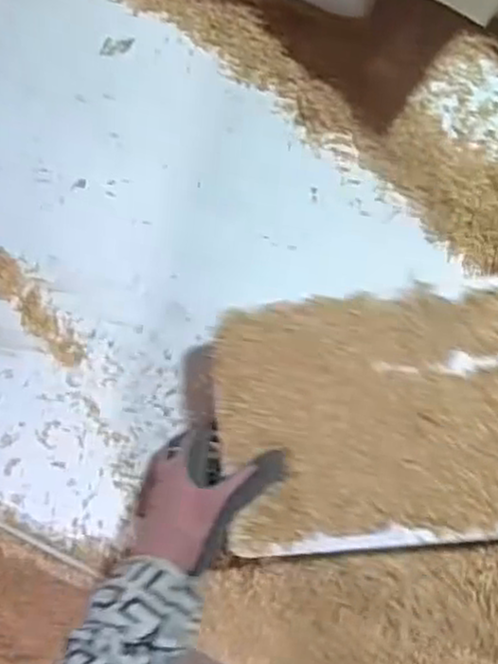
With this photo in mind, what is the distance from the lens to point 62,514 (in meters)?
0.635

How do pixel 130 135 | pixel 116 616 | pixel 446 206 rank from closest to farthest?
pixel 116 616, pixel 446 206, pixel 130 135

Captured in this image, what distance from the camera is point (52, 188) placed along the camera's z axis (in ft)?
2.290

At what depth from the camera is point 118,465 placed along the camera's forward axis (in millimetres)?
634

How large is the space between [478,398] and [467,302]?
71mm

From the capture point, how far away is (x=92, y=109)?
0.702m

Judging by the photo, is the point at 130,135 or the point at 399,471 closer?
the point at 399,471

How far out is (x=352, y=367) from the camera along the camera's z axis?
0.510 m

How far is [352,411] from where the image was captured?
502mm

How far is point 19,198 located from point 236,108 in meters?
0.209

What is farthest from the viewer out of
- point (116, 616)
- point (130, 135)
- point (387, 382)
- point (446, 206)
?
point (130, 135)

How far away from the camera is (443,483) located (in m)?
0.473

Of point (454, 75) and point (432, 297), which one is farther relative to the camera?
point (454, 75)

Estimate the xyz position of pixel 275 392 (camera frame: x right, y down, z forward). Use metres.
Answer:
(0.023, 0.046, 0.520)

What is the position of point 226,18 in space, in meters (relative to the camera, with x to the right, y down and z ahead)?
(-0.010, -0.265, 0.680)

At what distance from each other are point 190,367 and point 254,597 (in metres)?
0.198

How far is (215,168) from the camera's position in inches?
25.86

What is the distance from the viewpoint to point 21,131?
72.7 cm

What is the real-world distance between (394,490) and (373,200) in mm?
252

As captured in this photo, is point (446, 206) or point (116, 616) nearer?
point (116, 616)

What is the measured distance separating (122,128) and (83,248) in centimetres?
11.2

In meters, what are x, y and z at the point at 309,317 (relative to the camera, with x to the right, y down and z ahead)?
(0.047, -0.008, 0.523)

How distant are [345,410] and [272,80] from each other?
1.019 feet
